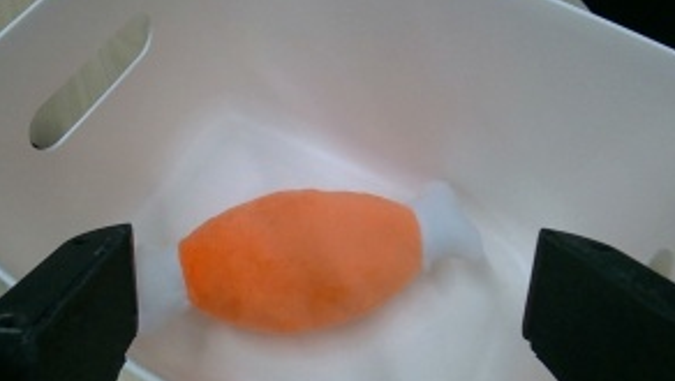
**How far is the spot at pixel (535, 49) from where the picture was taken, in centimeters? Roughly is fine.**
~24 cm

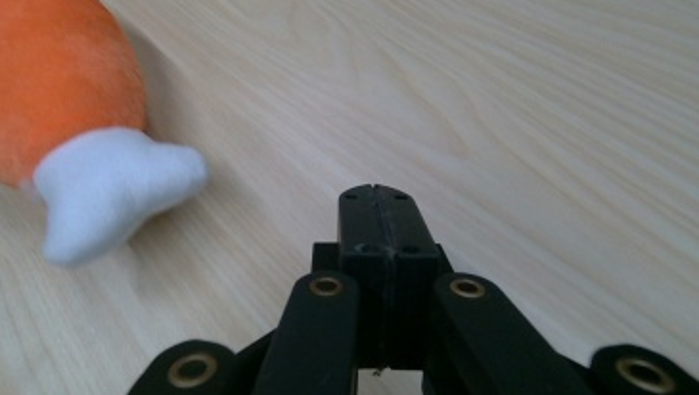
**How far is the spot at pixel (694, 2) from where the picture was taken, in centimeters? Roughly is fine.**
~21 cm

